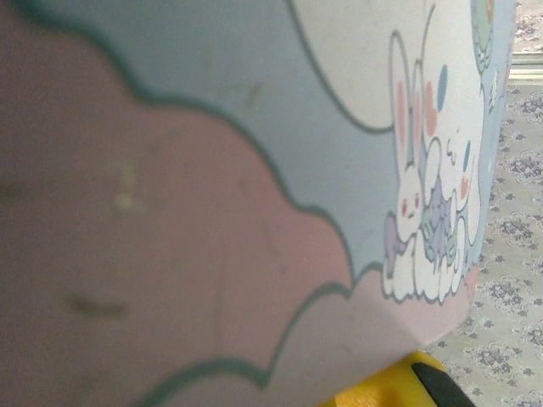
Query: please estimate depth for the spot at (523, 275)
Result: 57.1 cm
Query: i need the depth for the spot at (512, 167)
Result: 60.8 cm
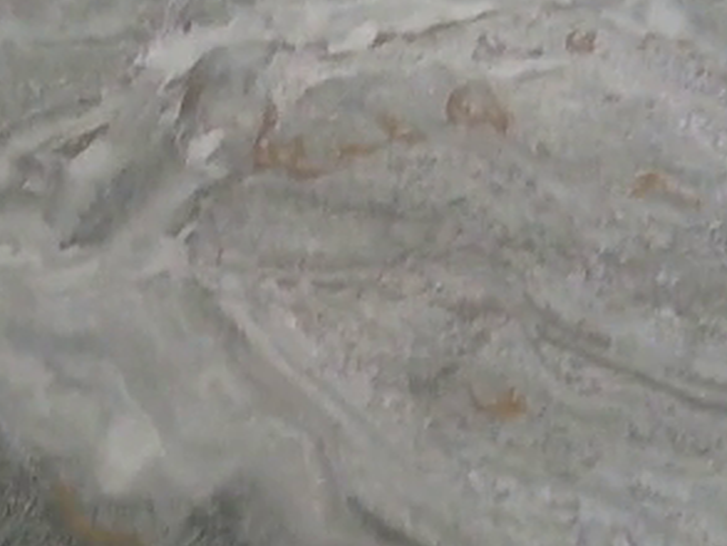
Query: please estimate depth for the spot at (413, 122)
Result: 22.0 cm
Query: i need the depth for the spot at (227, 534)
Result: 16.1 cm
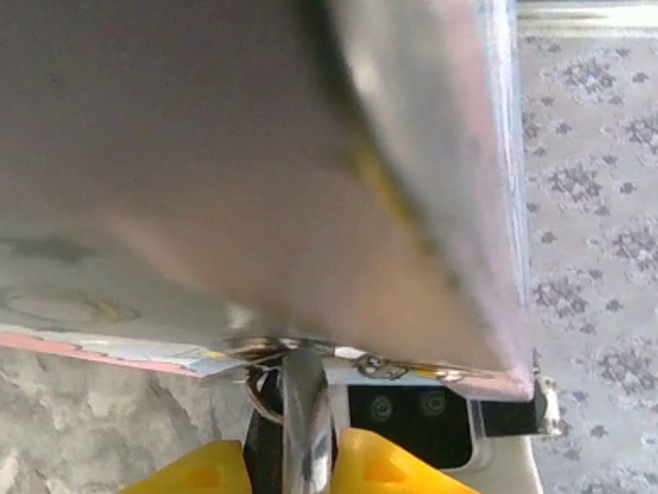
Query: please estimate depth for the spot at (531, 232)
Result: 67.8 cm
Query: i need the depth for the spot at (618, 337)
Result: 63.3 cm
